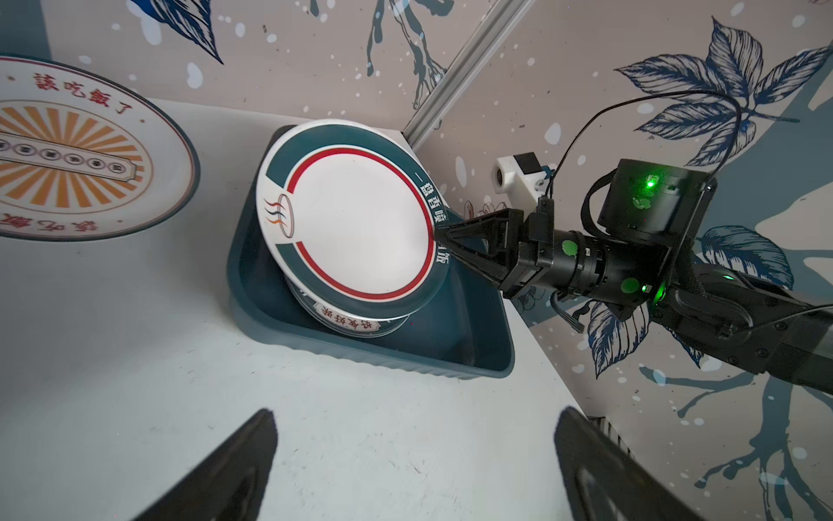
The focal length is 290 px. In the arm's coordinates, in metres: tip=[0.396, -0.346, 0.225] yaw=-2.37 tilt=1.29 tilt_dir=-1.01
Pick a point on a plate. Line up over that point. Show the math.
Plate: pixel (100, 163)
Where the gripper would land: (240, 497)
Gap right in the image ~ -0.200 m
Gap up in the image ~ 0.204 m
Image right, in the arm's axes = (cos(yaw), sin(yaw)) = (cos(-2.37), sin(-2.37)) = (-0.717, -0.697)
Image up, in the arm's axes = (-sin(yaw), cos(yaw)) = (0.697, -0.717)
Move = gap right * image right + gap up * image up = -0.200 * (-0.717, -0.697) + 0.204 * (0.697, -0.717) = (0.286, -0.007) m
Target = tip + move = (0.396, -0.346) + (0.286, -0.007) = (0.682, -0.353) m
Distance to move = sqrt(0.286**2 + (-0.007)**2) = 0.286 m
Lined up before the move (within 0.02 m)? 0.286 >= 0.02, so no
